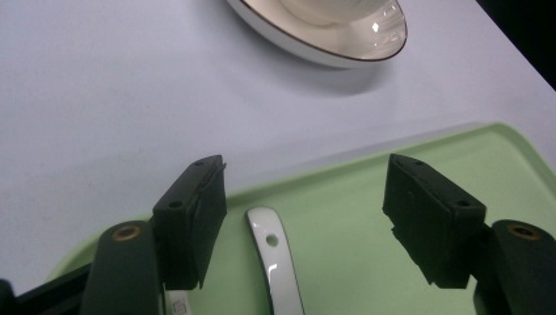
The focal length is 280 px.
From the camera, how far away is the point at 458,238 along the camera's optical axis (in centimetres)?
6.6

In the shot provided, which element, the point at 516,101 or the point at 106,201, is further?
the point at 516,101

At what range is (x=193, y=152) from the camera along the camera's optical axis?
6.00 inches

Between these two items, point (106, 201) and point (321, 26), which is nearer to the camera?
point (106, 201)

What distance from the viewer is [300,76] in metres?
0.213

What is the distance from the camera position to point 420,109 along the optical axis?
0.832ft

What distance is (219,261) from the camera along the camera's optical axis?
128 millimetres

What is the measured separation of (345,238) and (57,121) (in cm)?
15.8

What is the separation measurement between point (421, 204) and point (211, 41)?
17.3 centimetres

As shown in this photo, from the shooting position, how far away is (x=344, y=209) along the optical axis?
16.7cm

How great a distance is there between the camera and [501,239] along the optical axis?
60 mm

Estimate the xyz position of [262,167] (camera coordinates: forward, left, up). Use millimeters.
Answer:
(164, 8, -6)

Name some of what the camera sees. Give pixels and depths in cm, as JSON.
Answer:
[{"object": "white spoon", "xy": [278, 261], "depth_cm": 13.1}]

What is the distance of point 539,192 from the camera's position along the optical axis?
0.259 meters

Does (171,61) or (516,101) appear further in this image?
(516,101)

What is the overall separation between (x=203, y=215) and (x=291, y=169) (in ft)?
0.322

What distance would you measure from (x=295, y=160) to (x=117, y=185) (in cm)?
9.7

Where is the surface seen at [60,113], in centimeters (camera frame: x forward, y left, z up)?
(13.6, 10.5, 2.1)
